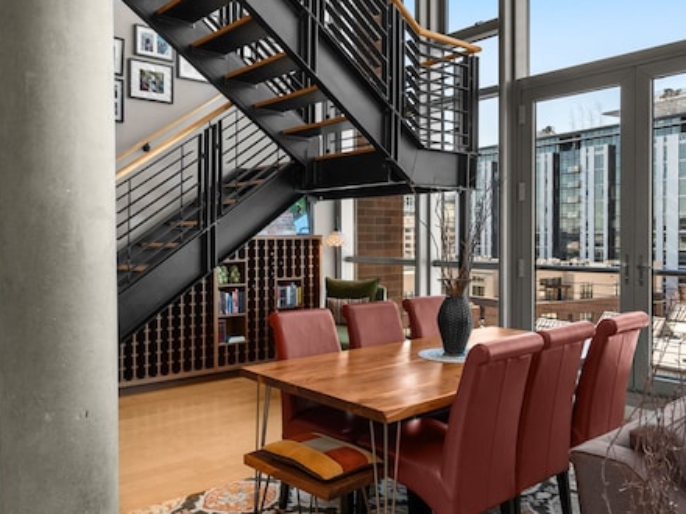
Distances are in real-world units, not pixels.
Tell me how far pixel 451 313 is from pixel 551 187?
2.30 meters

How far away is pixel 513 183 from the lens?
5.55 meters

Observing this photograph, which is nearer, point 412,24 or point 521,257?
point 412,24

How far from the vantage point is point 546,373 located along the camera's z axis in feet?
9.15

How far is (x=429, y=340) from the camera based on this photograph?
162 inches

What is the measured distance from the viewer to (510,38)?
18.2ft

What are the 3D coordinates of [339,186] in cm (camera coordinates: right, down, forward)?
(-3, -56, 496)

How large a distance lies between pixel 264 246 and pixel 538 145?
114 inches

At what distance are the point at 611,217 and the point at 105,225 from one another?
3.80 metres

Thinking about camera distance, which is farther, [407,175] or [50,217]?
[407,175]

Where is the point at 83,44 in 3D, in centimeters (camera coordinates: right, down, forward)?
(-114, -93, 271)

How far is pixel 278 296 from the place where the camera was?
22.2 ft

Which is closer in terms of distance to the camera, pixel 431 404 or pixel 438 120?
pixel 431 404

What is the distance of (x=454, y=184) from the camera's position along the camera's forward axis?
4.96m

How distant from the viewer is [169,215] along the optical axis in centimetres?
631

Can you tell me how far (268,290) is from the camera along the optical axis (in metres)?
6.69

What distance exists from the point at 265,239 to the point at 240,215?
68.1 inches

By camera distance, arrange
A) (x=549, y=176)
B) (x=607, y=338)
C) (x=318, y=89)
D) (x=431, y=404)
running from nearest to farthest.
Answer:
(x=431, y=404) → (x=607, y=338) → (x=318, y=89) → (x=549, y=176)

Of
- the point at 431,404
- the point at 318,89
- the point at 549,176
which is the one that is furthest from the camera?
the point at 549,176

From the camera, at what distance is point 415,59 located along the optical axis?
4.66 metres

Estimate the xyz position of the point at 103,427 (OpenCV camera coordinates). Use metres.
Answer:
(-1.07, 0.77, 2.84)

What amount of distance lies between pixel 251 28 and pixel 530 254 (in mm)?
2988

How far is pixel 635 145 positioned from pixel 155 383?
4566 mm
